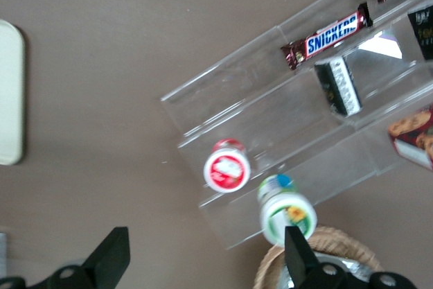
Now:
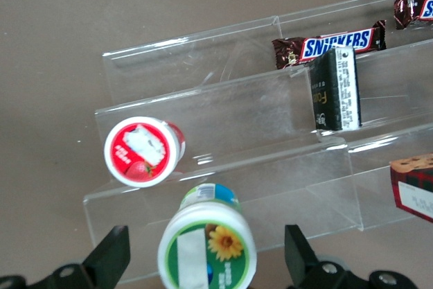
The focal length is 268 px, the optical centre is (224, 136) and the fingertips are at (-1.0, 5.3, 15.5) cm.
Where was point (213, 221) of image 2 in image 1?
[285, 205]
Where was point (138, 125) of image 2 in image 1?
[221, 157]
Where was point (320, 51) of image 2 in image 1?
[320, 45]
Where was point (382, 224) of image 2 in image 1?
[390, 168]
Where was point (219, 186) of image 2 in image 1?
[279, 176]
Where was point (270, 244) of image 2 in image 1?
[320, 199]
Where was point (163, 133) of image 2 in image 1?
[237, 157]
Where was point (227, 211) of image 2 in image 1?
[291, 197]
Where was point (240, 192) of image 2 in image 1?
[292, 174]
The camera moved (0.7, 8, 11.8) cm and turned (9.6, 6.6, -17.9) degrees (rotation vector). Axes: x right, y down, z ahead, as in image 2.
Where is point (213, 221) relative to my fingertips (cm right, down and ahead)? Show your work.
Same point in image 1: (285, 205)
Lens distortion: small
Corrected for the turn = (285, 205) rotated by (-9.6, -6.6, 17.9) degrees = (224, 265)
Disparity in y = 265 - 221 = 44 px
Pixels from centre = 265 - 136 = 129 px
Depth = (focal length * move down - pixels from centre * move ahead) / disparity = (268 * 8 - 129 * 11.8) / 44 = (2144 - 1522.2) / 44 = 621.8 / 44 = 14.1 cm
Right of the camera = (x - centre x) * depth / focal length = (213 - 224) * 14.1 / 268 = -0.6 cm
Down from the camera = (y - centre y) * depth / focal length = (221 - 136) * 14.1 / 268 = 4.5 cm
From the fingertips = (right, down, depth) - fingertips = (-0.6, 4.5, 14.1) - (-1.0, 5.3, 15.5) = (0.4, -0.8, -1.4) cm
Between the fingers? maybe
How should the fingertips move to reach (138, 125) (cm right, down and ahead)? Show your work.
Same point in image 1: (221, 157)
Lens distortion: small
Corrected for the turn = (221, 157) rotated by (-9.6, -6.6, 17.9) degrees = (176, 196)
Disparity in y = 196 - 125 = 71 px
Pixels from centre = 196 - 136 = 60 px
Depth = (focal length * move down - pixels from centre * move ahead) / disparity = (268 * 8 - 60 * 11.8) / 71 = (2144 - 708) / 71 = 1436 / 71 = 20.2 cm
Right of the camera = (x - centre x) * depth / focal length = (138 - 224) * 20.2 / 268 = -6.5 cm
Down from the camera = (y - centre y) * depth / focal length = (125 - 136) * 20.2 / 268 = -0.8 cm
From the fingertips = (right, down, depth) - fingertips = (-6.5, -0.8, 20.2) - (-1.0, 5.3, 15.5) = (-5.5, -6.1, 4.7) cm
Between the fingers? no
